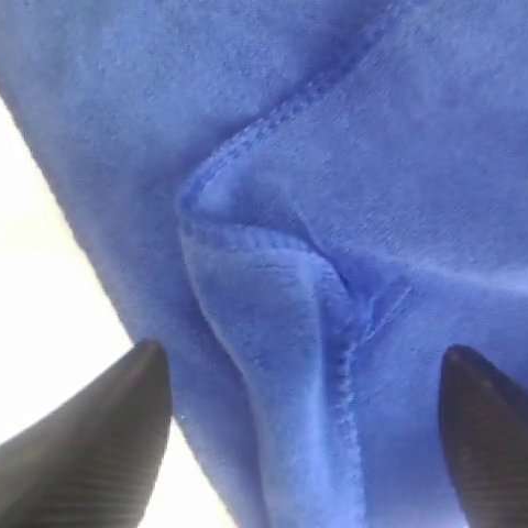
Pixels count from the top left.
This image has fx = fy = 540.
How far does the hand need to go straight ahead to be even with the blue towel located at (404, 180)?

roughly 5.0 cm

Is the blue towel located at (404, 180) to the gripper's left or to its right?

right

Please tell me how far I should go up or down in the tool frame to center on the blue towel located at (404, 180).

up: 3.4 cm

